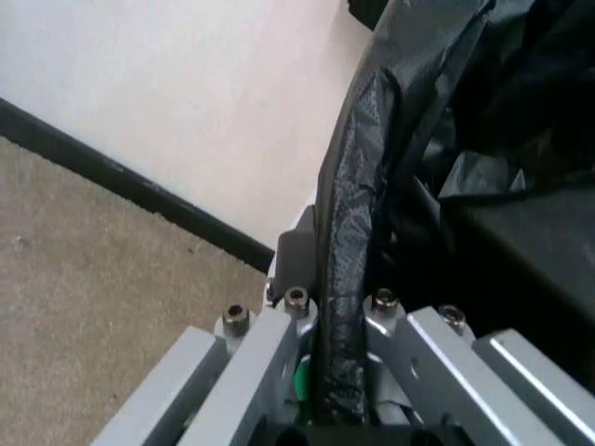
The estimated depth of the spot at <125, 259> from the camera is 49 centimeters.
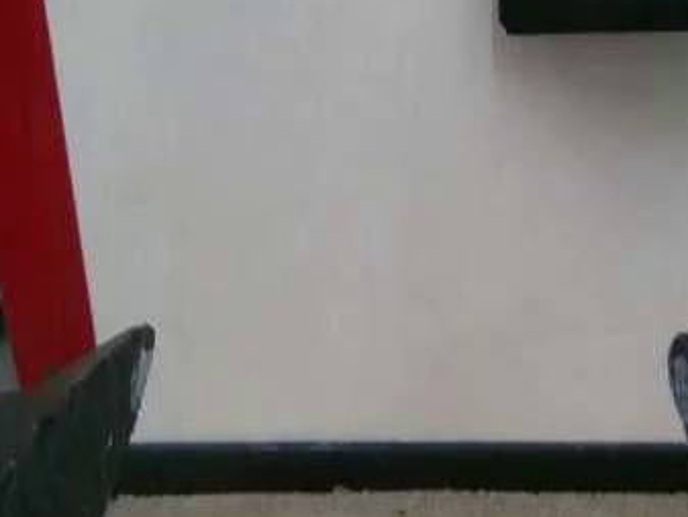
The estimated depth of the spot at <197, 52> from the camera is 63 centimeters.
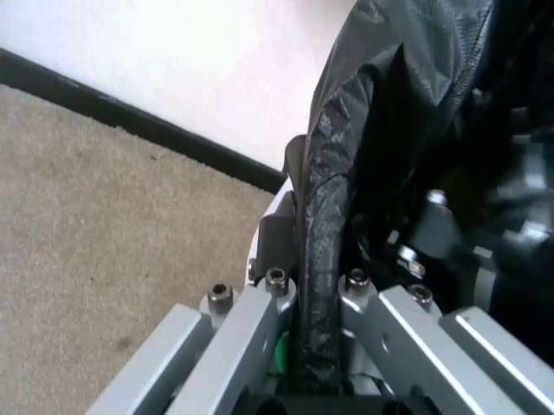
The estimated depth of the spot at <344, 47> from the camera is 10 centimeters.
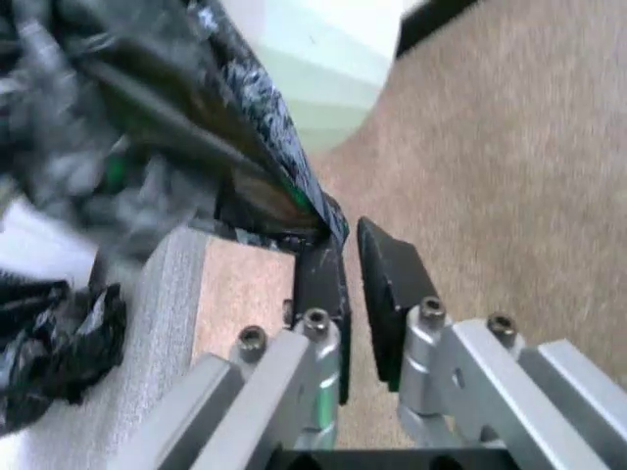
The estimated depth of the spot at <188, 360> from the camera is 72 centimeters.
